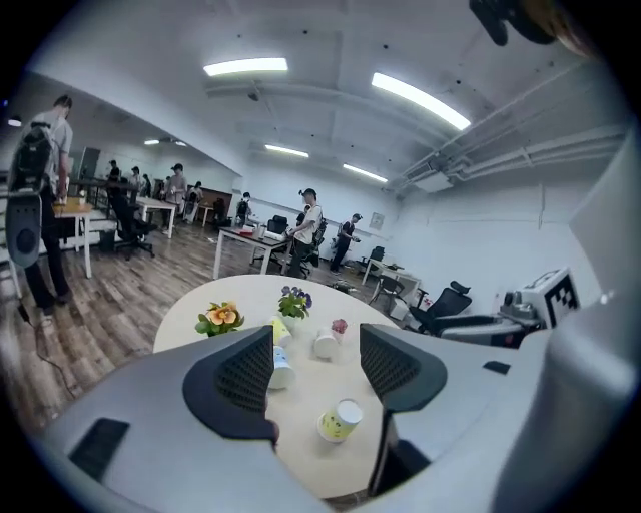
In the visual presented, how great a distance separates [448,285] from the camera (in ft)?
7.081

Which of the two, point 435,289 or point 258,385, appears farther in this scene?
point 435,289

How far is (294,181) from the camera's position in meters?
4.805

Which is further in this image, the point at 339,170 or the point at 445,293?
the point at 339,170

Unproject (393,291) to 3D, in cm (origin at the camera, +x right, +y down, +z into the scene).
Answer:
(137.4, 70.2, 257.2)

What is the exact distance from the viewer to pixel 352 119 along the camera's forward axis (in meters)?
2.486

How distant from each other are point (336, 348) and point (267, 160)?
5844 mm

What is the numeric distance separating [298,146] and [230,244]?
347.5cm

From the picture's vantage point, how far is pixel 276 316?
1.447 ft

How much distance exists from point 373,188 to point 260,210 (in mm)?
3938

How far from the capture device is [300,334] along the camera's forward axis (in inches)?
19.15

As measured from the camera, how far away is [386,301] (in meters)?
3.125

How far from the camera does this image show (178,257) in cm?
204.5

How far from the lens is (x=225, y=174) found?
4595 mm

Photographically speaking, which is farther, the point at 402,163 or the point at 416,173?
the point at 402,163

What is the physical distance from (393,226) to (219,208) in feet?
19.039

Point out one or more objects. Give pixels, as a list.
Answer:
- yellow-banded cup [341,420]

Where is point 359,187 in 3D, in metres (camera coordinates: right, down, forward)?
(1.373, -2.209, 4.788)
